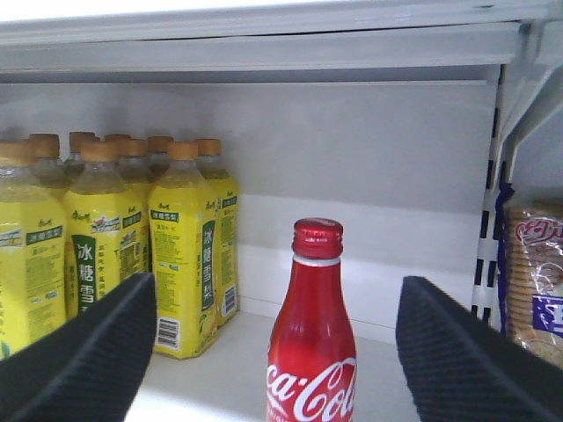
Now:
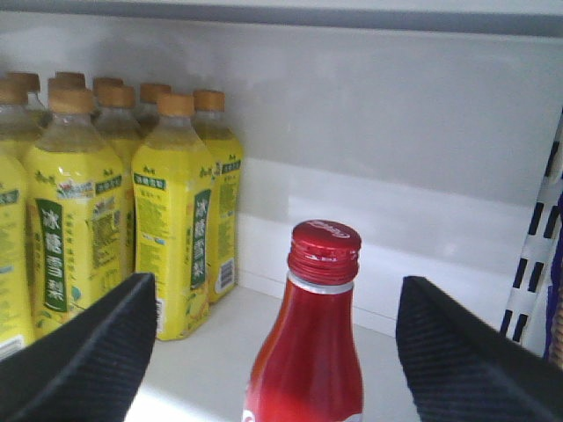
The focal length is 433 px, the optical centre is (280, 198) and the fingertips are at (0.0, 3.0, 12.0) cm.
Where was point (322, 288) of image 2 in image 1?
[318, 262]
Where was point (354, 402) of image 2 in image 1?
[348, 347]
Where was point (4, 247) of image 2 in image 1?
[51, 275]
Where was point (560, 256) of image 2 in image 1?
[503, 251]
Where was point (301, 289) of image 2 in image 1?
[303, 265]
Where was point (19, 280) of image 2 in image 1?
[60, 304]
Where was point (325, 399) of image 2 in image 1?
[327, 345]
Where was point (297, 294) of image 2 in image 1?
[301, 269]
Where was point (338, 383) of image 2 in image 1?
[335, 333]
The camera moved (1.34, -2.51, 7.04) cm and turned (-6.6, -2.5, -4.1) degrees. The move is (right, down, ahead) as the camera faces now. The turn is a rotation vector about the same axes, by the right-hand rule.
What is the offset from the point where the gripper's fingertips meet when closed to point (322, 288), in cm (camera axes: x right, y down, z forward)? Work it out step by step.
Same point in image 1: (318, 262)
Lens distortion: small
Without the rotation = (318, 262) rotated by (6.6, 2.5, 4.1) degrees = (334, 215)
Parallax in y = 215 - 288 = -73 px
Pixels from centre = 215 - 198 = 17 px
Depth = (focal length · move down - pixels from centre · move ahead) / parallax = (433 · (-2.51) - 17 · 7.04) / (-73) = (-1086.83 - 119.68) / (-73) = -1206.51 / (-73) = 16.5 cm
Right of the camera = (x - centre x) · depth / focal length = (322 - 280) · 16.5 / 433 = 1.6 cm
Down from the camera = (y - centre y) · depth / focal length = (288 - 198) · 16.5 / 433 = 3.4 cm
Offset = (right, down, depth) - fingertips = (1.6, 3.4, 16.5) - (0.0, 3.0, 12.0) = (1.6, 0.4, 4.5) cm
Between the fingers? no
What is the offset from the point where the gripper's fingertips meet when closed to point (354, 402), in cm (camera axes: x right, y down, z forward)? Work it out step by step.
Same point in image 1: (348, 347)
Lens distortion: small
Without the rotation = (348, 347) rotated by (6.6, 2.5, 4.1) degrees = (356, 299)
Parallax in y = 299 - 402 = -103 px
Pixels from centre = 299 - 198 = 101 px
Depth = (focal length · move down - pixels from centre · move ahead) / parallax = (433 · (-2.51) - 101 · 7.04) / (-103) = (-1086.83 - 711.04) / (-103) = -1797.87 / (-103) = 17.5 cm
Right of the camera = (x - centre x) · depth / focal length = (354 - 280) · 17.5 / 433 = 3.0 cm
Down from the camera = (y - centre y) · depth / focal length = (402 - 198) · 17.5 / 433 = 8.2 cm
Offset = (right, down, depth) - fingertips = (3.0, 8.2, 17.5) - (0.0, 3.0, 12.0) = (3.0, 5.2, 5.5) cm
Between the fingers? no
